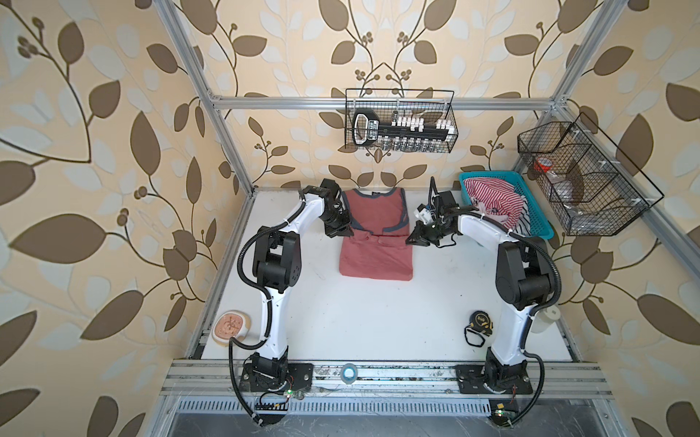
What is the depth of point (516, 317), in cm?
56.8
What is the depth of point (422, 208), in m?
0.93
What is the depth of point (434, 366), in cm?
78.4
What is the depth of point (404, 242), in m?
0.95
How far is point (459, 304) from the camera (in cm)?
91.2
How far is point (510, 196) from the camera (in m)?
1.06
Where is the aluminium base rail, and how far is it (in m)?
(568, 380), 0.766 m
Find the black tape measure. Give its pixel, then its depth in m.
(480, 321), 0.831 m
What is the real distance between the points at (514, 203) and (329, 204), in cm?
74.7
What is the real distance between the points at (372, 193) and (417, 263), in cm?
38.4
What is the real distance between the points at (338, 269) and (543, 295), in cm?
61.6
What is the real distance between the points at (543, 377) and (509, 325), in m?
0.27
